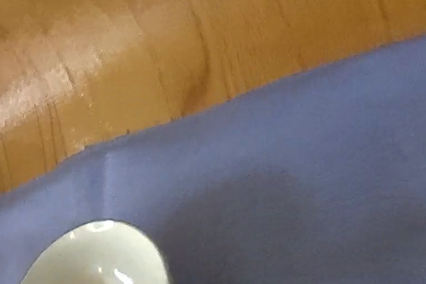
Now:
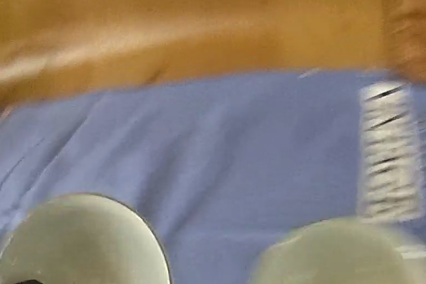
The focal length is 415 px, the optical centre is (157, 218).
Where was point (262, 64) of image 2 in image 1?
[376, 21]
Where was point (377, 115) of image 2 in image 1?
out of view
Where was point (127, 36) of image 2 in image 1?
[98, 39]
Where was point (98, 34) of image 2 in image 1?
[42, 53]
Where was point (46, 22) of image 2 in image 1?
out of view
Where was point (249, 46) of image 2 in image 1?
out of view
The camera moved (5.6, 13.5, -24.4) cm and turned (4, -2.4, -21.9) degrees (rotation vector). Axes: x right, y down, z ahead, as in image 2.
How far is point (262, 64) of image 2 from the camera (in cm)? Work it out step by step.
In image 1: (376, 21)
Lens distortion: too large to triangulate
Estimated depth ≈ 45.7 cm
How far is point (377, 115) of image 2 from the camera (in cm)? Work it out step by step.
In image 1: out of view, so can't triangulate
Estimated depth ≈ 31.2 cm
